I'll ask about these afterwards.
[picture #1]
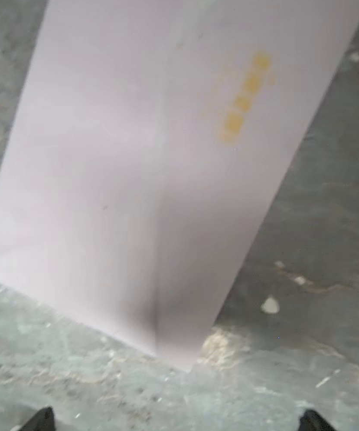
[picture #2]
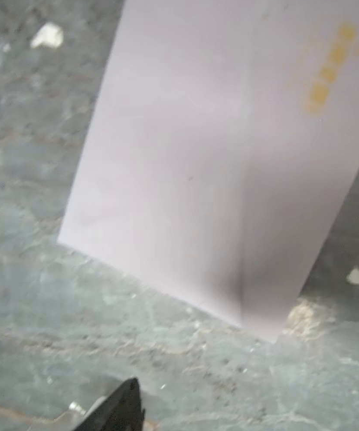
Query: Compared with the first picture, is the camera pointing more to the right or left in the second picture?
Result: left
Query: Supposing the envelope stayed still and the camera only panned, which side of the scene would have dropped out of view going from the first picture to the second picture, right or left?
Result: right
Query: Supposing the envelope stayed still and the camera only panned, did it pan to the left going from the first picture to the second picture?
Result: yes
